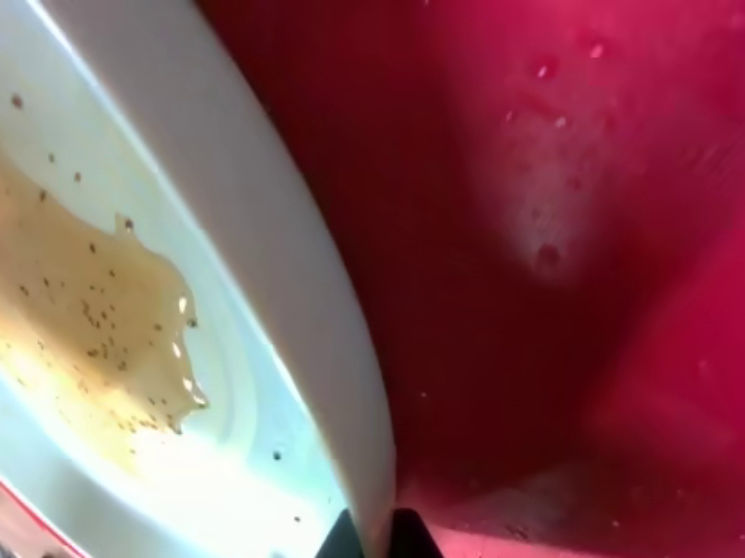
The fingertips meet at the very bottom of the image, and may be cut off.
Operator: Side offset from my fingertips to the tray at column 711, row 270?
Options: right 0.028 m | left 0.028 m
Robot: right 0.028 m
